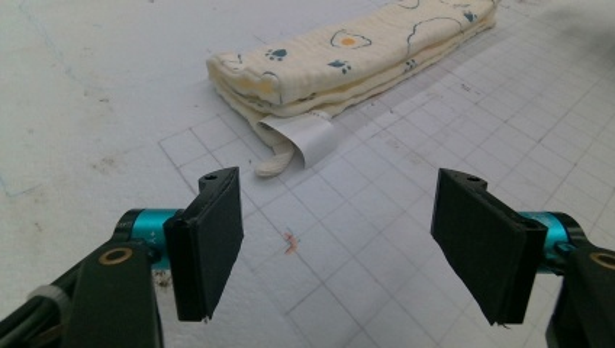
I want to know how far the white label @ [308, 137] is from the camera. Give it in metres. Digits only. 0.175
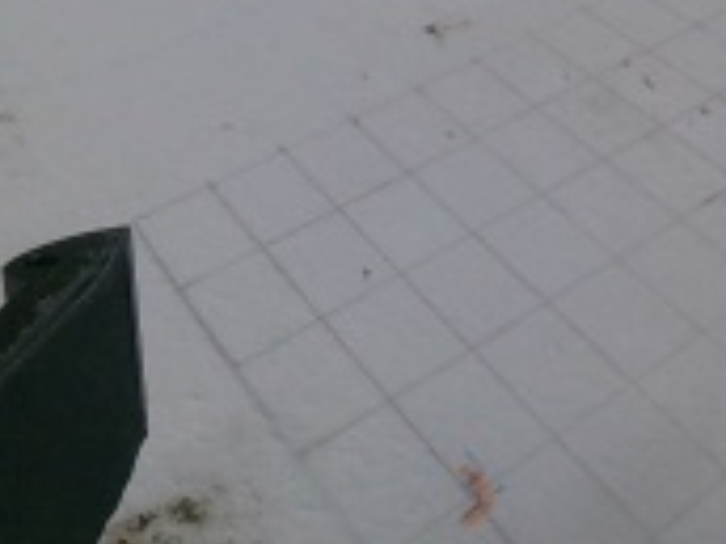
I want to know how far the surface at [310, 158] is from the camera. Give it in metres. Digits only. 0.217
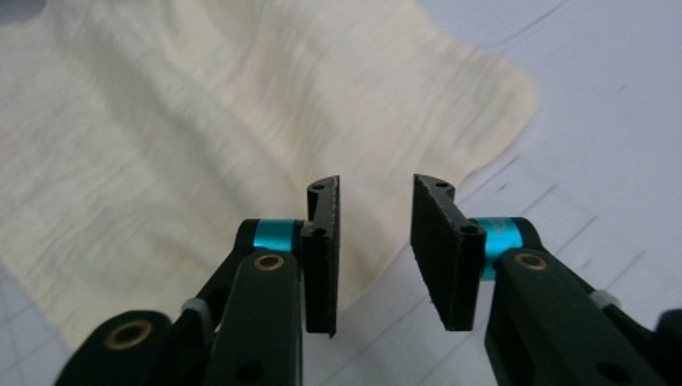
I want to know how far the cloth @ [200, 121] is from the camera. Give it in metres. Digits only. 0.185
